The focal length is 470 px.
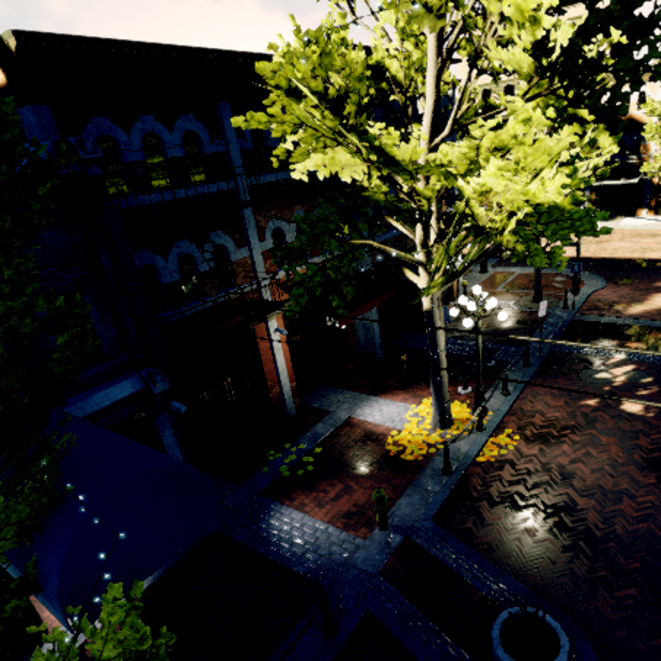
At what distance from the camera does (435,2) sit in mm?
7163

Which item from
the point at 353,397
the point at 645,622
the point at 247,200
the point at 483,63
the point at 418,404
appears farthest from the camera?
the point at 353,397

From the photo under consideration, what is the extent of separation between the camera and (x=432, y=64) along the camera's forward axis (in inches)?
337

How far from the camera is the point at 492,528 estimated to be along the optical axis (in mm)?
8912

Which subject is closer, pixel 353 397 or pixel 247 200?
pixel 247 200

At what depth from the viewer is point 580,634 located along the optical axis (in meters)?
6.52

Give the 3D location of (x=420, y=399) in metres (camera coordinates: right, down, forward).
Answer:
(2.80, 2.14, 13.91)

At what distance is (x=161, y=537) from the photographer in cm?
543

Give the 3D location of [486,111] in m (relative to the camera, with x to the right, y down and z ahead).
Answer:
(2.97, -4.07, 8.87)

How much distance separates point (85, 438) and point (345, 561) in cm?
521

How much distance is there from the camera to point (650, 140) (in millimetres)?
28727

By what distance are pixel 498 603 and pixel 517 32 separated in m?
8.67

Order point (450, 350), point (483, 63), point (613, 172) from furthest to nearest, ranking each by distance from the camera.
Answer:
point (613, 172), point (450, 350), point (483, 63)

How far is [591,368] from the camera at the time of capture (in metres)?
14.2

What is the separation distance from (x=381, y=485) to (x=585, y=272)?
18.7 metres

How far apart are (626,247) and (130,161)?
89.9 ft

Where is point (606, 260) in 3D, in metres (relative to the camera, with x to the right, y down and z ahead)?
(15.30, -3.79, 24.94)

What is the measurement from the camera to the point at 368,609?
7618 mm

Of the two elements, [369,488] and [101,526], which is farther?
[369,488]

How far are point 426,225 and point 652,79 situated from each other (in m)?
4.10

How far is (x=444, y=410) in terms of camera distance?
1201cm

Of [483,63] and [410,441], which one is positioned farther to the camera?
[410,441]

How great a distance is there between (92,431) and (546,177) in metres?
7.56
